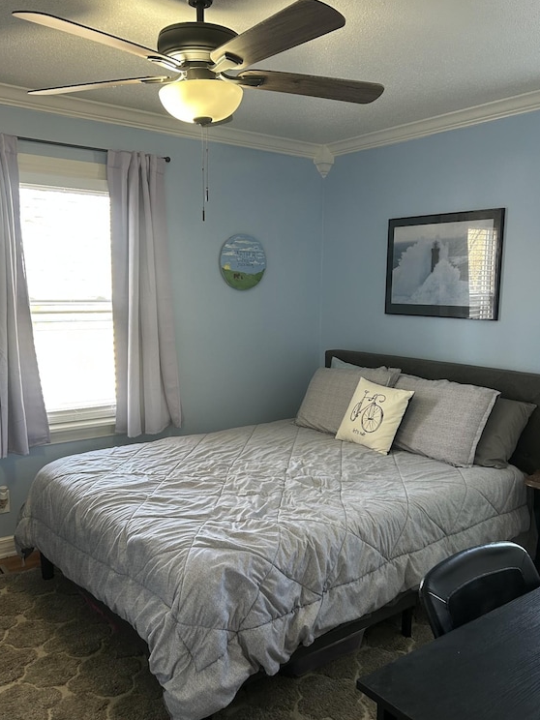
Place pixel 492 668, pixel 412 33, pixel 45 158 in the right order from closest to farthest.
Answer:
1. pixel 492 668
2. pixel 412 33
3. pixel 45 158

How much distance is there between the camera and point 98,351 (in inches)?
146

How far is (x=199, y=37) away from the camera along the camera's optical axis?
2.06 metres

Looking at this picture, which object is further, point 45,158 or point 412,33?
point 45,158

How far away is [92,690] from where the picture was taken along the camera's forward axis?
232 cm

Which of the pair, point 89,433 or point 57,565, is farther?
point 89,433

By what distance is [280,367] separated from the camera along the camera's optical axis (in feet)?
14.8

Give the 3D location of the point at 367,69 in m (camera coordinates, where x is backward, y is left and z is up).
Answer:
(-2.88, -0.44, 1.32)

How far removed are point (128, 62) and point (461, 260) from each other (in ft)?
6.92

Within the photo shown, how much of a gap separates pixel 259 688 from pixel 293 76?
2.20 meters

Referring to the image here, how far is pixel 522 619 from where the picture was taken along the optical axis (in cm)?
146

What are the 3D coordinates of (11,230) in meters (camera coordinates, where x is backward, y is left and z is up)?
(-3.23, 1.34, 0.67)

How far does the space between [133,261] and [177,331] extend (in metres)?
0.56

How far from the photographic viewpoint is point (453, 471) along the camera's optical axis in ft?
10.1

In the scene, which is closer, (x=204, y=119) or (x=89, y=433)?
(x=204, y=119)

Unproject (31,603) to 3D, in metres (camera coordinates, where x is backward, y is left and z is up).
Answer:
(-2.93, 1.13, -1.16)

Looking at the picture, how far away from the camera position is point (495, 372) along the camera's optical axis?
3494mm

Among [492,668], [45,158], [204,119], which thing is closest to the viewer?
[492,668]

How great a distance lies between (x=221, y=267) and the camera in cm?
412

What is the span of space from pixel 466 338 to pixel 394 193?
1.09 meters

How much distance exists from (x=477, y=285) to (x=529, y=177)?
0.63 m

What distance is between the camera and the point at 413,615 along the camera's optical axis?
2.84 meters

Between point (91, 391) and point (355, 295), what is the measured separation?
6.31 feet
